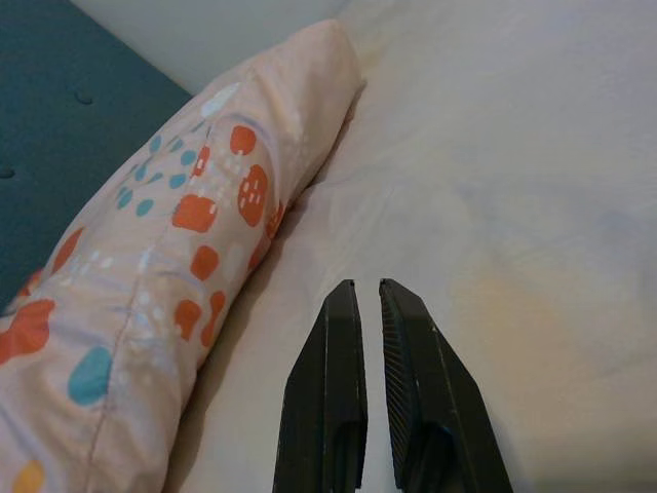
Need depth of the surface at (331, 336) from the camera. Measure in centimeters. Format: JSON
=> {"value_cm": 8.2}
Determine whether the surface at (313, 292) is positioned at a distance of less than 11 centimeters from the camera. Format: JSON
=> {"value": false}
The surface at (318, 107) vs the surface at (91, 465): is the first one nearer the camera? Format: JSON
=> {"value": false}
Distance of the surface at (156, 312) from the lens (centimeters)? Format: JSON
=> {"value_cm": 24.0}
At what distance from the camera does the surface at (162, 439) appear (centimeters)? Format: JSON
=> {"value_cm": 22.0}
